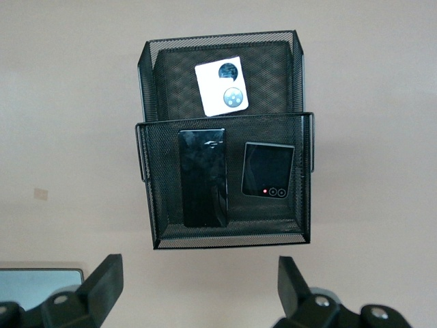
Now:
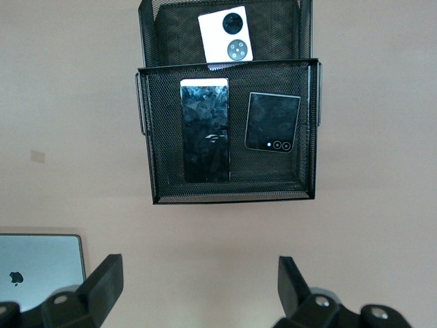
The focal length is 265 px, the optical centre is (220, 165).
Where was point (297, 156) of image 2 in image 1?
[293, 195]
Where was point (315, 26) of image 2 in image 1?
[308, 68]
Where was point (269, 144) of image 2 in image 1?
[265, 191]
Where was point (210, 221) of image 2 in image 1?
[210, 254]
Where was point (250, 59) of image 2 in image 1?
[246, 106]
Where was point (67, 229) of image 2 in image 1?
[70, 263]
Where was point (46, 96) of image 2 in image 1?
[49, 136]
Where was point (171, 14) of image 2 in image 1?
[168, 58]
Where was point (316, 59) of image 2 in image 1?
[308, 113]
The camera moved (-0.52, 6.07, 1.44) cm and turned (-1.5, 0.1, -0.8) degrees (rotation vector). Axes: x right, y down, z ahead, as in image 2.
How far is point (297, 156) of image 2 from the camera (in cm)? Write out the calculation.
Same point in image 1: (293, 195)
Lens distortion: small
Without the rotation = (293, 195) rotated by (1.5, -0.1, 0.8) degrees = (292, 189)
Shift in y = 189 - 156 = 33 px
Pixels from centre = 189 - 165 = 24 px
Depth = (focal length × move down - pixels from centre × move ahead) / shift = (265 × 6.07 - 24 × 1.44) / 33 = (1608.55 - 34.56) / 33 = 1573.99 / 33 = 47.7 cm
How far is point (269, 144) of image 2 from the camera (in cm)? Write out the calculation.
Same point in image 1: (265, 191)
Lens distortion: small
Without the rotation = (265, 191) rotated by (1.5, -0.1, 0.8) degrees = (264, 185)
Shift in y = 185 - 144 = 41 px
Pixels from centre = 185 - 165 = 20 px
Depth = (focal length × move down - pixels from centre × move ahead) / shift = (265 × 6.07 - 20 × 1.44) / 41 = (1608.55 - 28.8) / 41 = 1579.75 / 41 = 38.5 cm
